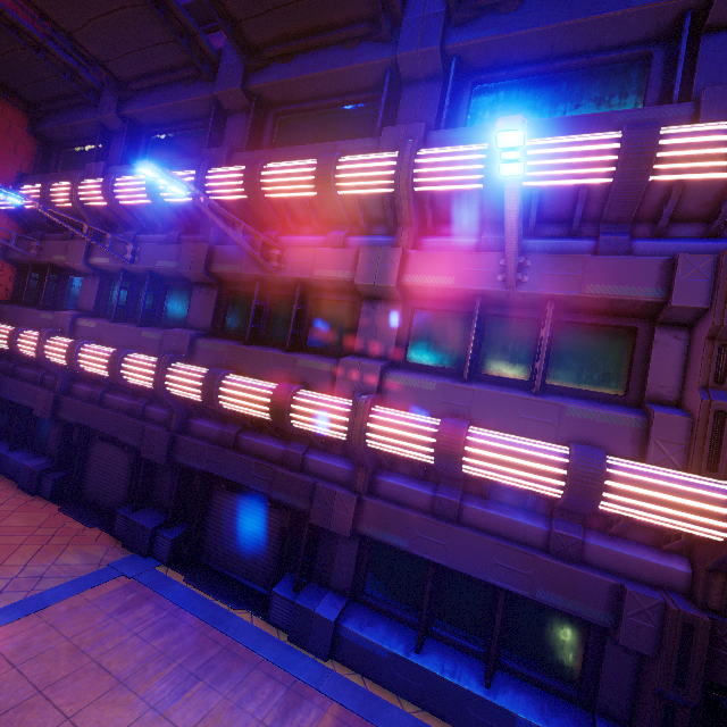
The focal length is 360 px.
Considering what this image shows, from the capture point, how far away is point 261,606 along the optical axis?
769 cm

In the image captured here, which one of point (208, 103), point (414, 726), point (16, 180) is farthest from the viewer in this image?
point (16, 180)

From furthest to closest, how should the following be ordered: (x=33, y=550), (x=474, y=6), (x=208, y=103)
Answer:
(x=208, y=103) > (x=33, y=550) > (x=474, y=6)

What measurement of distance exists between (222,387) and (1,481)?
9474mm

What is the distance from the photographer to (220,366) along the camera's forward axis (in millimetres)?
8453

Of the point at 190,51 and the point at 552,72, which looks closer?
the point at 552,72

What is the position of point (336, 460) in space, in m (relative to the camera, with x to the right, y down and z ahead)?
(-0.55, 1.98, 7.43)

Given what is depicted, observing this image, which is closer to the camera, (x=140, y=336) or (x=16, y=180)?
(x=140, y=336)

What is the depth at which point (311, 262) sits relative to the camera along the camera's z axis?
7.75m

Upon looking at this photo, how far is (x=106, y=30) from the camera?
9.20 metres

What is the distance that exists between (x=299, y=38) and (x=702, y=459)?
1101cm

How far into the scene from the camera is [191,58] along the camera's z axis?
9.47m

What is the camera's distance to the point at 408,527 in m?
6.36

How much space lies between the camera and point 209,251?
351 inches

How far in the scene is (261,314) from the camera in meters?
8.72

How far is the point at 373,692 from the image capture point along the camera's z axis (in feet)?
20.1

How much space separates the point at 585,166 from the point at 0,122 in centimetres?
1804

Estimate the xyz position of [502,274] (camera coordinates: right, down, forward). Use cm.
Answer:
(237, -152, 618)

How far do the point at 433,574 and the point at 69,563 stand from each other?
7.85 metres

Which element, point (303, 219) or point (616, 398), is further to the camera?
point (303, 219)

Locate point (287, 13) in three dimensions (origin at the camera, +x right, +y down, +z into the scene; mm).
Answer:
(-1624, -7532, 7812)

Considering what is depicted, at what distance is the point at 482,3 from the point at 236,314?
8063mm

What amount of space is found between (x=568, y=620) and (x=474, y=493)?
238 centimetres
